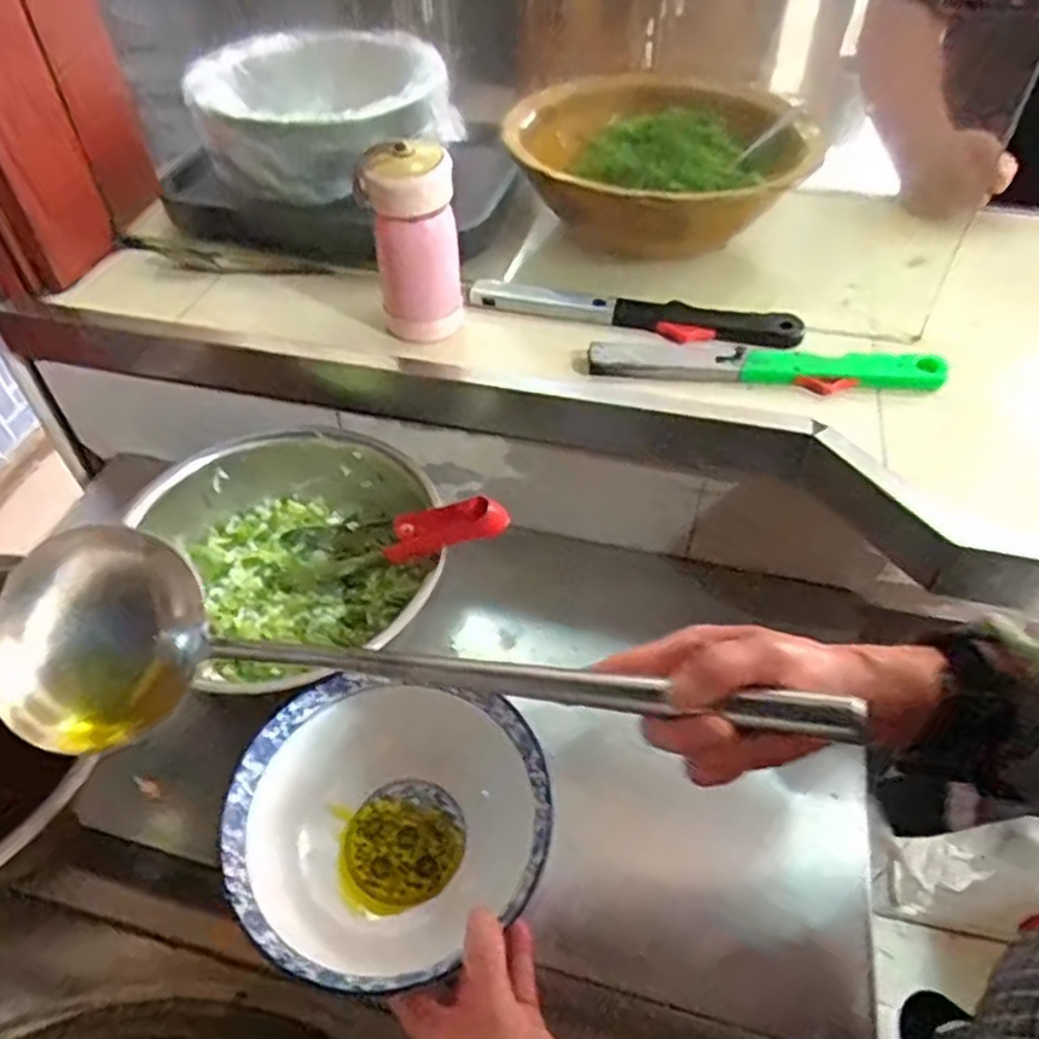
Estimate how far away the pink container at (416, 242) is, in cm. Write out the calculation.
Opposite edges: (401, 140), (417, 343)
Actual span across the view: about 16.4 cm
Span in pixels = sqrt((417 - 401)^2 + (343 - 140)^2) = 204 px
Focal length: about 780 px
Depth = focal length * actual span / span in pixels = 780 * 16.4 / 204 = 62.7 cm
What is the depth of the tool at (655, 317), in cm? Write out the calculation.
Opposite edges: (468, 298), (805, 334)
Actual span across the view: about 29.9 cm
Span in pixels = sqrt((805 - 468)^2 + (334 - 298)^2) = 339 px
Depth = focal length * actual span / span in pixels = 780 * 29.9 / 339 = 68.8 cm
